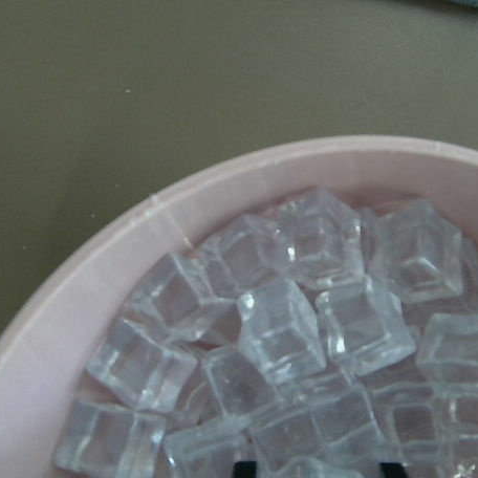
(1) From where this photo was taken, how far away is the ice in mm? No need to be exact. Return JSON.
Solution: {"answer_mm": 151}
(2) The ice width in mm? No need to be exact. Return JSON.
Solution: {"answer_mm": 25}
